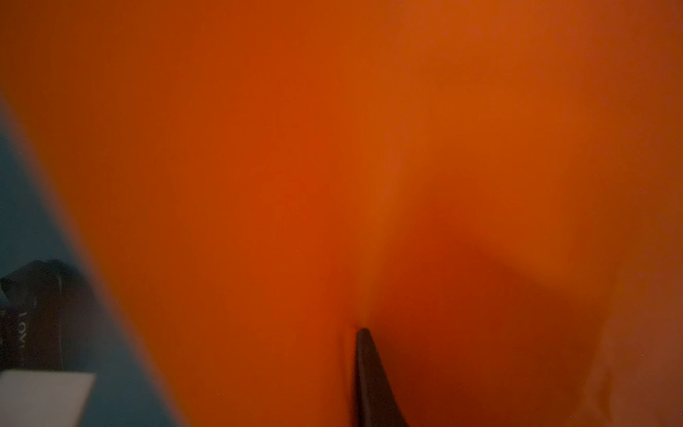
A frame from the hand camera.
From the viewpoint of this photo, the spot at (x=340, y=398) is 7.8 centimetres away.
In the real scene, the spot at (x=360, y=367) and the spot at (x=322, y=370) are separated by 1.4 centimetres, point to point.
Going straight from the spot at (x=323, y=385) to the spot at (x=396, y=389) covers 2.5 centimetres.
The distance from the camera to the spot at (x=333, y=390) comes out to 6.9 centimetres.
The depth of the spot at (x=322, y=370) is 8.0 centimetres.
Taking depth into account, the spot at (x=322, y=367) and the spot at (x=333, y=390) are 1.3 centimetres apart.
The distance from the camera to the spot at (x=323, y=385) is 8.1 centimetres.
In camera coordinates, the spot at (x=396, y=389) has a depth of 8.2 centimetres.
